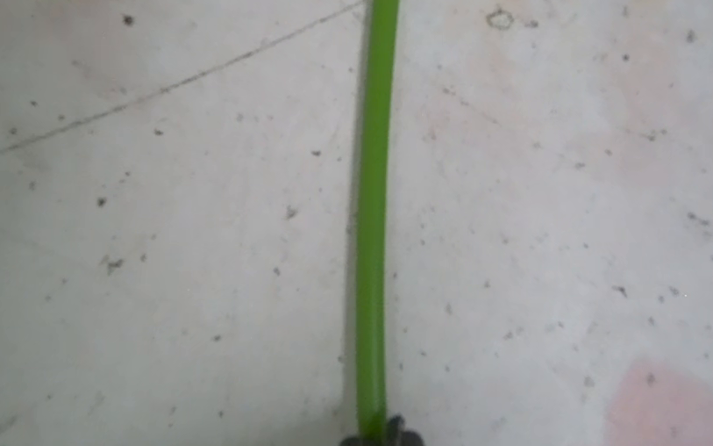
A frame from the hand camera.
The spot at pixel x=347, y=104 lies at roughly 108 mm from the camera.
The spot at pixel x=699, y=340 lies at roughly 109 mm from the camera.
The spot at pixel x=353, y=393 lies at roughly 105 mm from the camera.
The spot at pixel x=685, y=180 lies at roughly 110 mm from the camera.
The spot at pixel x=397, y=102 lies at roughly 108 mm from the camera.
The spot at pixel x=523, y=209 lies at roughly 109 mm from the camera.
